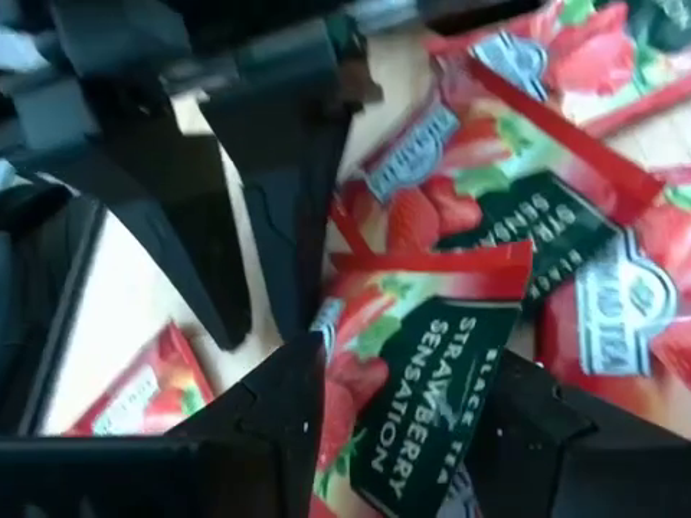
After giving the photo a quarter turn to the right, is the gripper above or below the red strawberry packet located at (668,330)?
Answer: above
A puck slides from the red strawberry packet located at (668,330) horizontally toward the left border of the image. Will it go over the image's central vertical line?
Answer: yes
